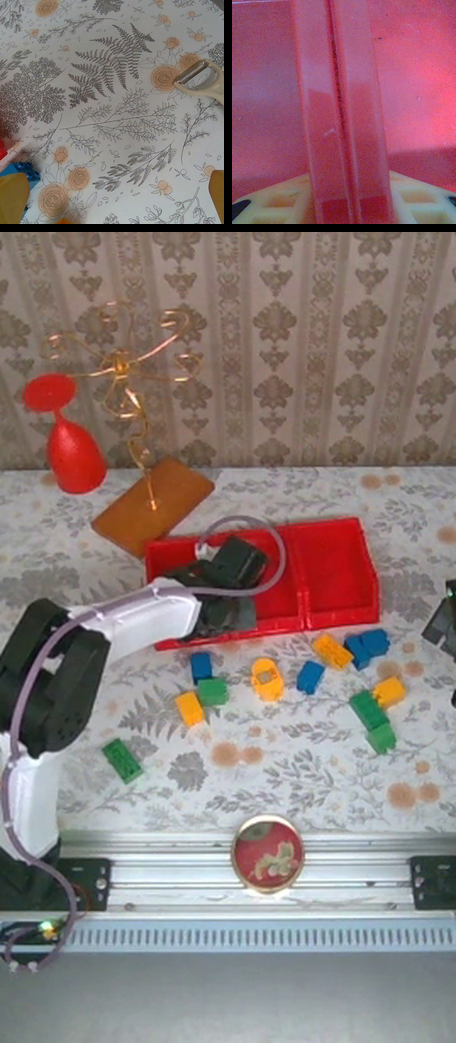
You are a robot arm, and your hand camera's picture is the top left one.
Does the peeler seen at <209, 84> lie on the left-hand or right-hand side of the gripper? right
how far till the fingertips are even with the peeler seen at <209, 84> 15.5 centimetres
